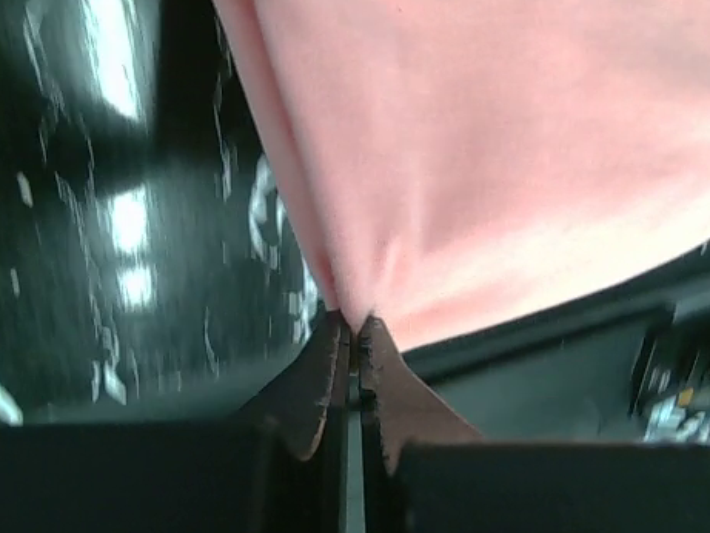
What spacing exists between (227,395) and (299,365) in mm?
149

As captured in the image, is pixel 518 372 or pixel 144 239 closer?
pixel 144 239

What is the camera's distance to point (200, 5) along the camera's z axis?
184 millimetres

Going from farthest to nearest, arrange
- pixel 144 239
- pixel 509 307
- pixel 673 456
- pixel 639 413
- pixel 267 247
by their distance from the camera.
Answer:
pixel 639 413
pixel 267 247
pixel 144 239
pixel 509 307
pixel 673 456

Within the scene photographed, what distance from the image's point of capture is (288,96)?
0.499 feet

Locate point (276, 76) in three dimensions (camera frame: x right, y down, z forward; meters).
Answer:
(-0.020, -0.049, 0.154)

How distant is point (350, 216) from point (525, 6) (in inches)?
4.21

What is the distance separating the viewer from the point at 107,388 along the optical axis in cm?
21.8

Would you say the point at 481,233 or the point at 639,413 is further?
the point at 639,413

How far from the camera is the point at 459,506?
0.03 m

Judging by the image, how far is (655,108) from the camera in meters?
0.20

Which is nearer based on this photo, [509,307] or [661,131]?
[509,307]

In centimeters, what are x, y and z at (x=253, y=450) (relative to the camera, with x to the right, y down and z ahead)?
(-0.6, 1.1, 3.6)

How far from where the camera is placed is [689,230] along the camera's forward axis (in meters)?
0.22

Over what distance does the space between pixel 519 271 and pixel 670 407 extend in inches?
14.00

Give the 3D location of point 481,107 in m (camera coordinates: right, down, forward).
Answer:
(0.039, -0.049, 0.184)

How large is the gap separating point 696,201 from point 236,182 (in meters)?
0.17

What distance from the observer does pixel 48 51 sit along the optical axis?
6.64 inches

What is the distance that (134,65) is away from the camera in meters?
0.18

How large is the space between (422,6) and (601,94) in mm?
69

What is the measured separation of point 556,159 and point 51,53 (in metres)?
0.15

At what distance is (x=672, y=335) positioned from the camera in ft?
1.37

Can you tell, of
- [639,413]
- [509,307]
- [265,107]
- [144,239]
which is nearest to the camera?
[265,107]
